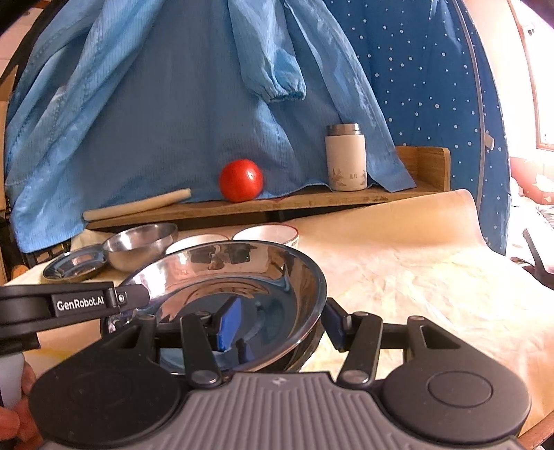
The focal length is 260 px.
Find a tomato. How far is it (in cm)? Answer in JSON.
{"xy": [241, 178], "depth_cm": 38.0}
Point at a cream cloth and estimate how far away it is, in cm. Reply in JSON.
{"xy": [397, 260], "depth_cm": 29.7}
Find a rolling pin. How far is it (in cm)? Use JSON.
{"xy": [177, 196], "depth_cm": 43.9}
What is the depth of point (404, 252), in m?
0.313
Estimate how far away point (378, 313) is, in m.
0.208
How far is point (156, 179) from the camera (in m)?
0.448
